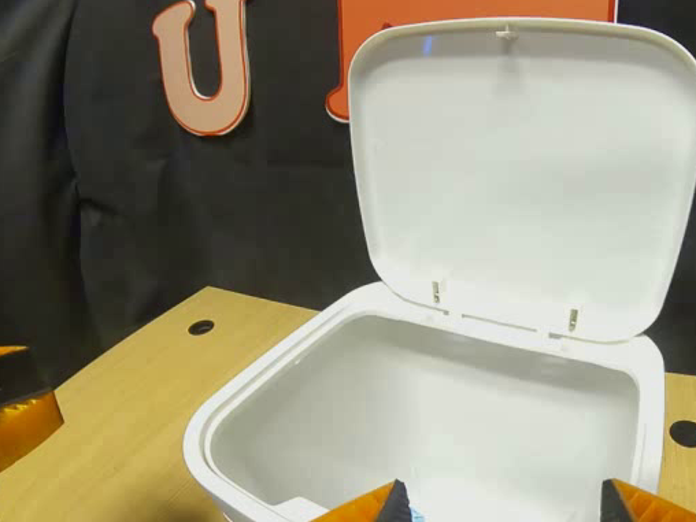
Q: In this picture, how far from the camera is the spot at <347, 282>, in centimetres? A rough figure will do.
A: 71 centimetres
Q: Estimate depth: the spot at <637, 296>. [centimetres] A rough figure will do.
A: 19 centimetres
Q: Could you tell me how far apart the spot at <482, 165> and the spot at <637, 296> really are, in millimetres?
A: 116 millimetres
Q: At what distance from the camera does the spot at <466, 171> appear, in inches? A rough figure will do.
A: 9 inches
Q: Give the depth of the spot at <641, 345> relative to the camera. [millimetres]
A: 203 millimetres
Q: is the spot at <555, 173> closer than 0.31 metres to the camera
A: yes
